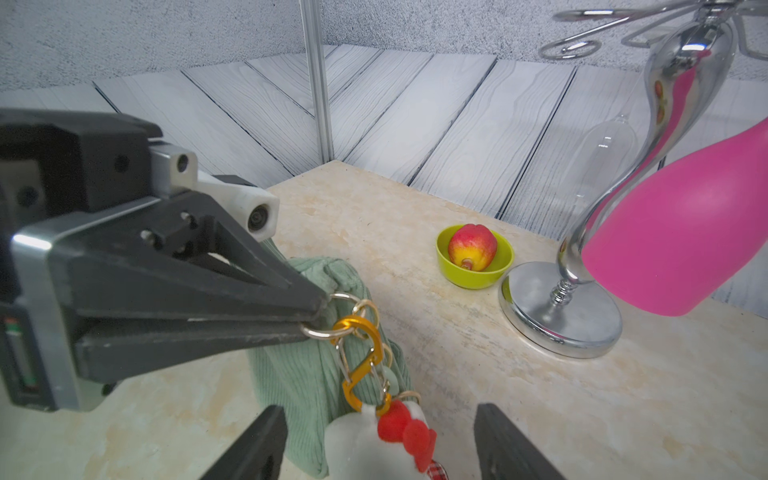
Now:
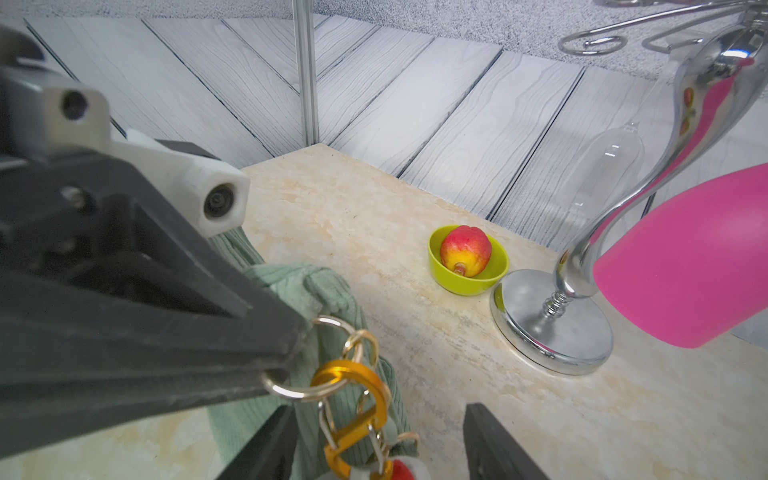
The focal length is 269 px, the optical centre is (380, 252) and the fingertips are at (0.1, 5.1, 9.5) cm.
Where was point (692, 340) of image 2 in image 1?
[677, 309]
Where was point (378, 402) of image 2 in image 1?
[375, 343]
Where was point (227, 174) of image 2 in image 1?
[263, 197]
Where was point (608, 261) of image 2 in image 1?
[595, 243]
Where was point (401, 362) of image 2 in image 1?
[414, 350]
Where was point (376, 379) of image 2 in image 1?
[375, 330]
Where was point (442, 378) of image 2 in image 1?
[452, 364]
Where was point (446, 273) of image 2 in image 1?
[454, 268]
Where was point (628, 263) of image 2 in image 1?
[610, 242]
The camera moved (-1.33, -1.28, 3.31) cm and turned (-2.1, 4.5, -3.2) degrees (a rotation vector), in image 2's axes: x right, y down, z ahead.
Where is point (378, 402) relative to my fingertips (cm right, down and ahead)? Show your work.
Match in image 1: (375, 343)
Lens distortion: small
Without the rotation = (375, 343) rotated by (2.1, -4.5, 3.2) degrees = (349, 332)
Parallax in y = 332 - 402 = -70 px
Pixels from centre = 332 - 252 = 80 px
Depth = (focal length * move down - pixels from centre * move ahead) / parallax = (269 * (-1.28) - 80 * 3.31) / (-70) = (-344.32 - 264.8) / (-70) = -609.12 / (-70) = 8.7 cm
Right of the camera ~ -0.1 cm
Down from the camera ~ 4.5 cm
From the fingertips = (right, down, depth) - fingertips = (-0.1, 4.5, 8.7) - (0.1, 5.1, 9.5) = (-0.2, -0.6, -0.8) cm
Would closing now pinch that exact spot? yes
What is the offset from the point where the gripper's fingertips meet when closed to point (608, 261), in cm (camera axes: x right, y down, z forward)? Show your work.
Match in image 1: (595, 243)
Lens distortion: small
Without the rotation = (595, 243) rotated by (2.1, -4.5, 3.2) degrees = (563, 245)
Parallax in x = 563 - 608 = -45 px
Pixels from centre = 563 - 380 = 183 px
Depth = (focal length * move right - pixels from centre * move ahead) / parallax = (269 * (-1.33) - 183 * 3.31) / (-45) = (-357.77 - 605.73) / (-45) = -963.5 / (-45) = 21.4 cm
Right of the camera = (x - centre x) * depth / focal length = (608 - 380) * 21.4 / 269 = 18.1 cm
Down from the camera = (y - centre y) * depth / focal length = (261 - 252) * 21.4 / 269 = 0.7 cm
From the fingertips = (right, down, depth) - fingertips = (18.1, 0.7, 21.4) - (0.1, 5.1, 9.5) = (18.0, -4.4, 11.9) cm
Would closing now pinch that exact spot? no
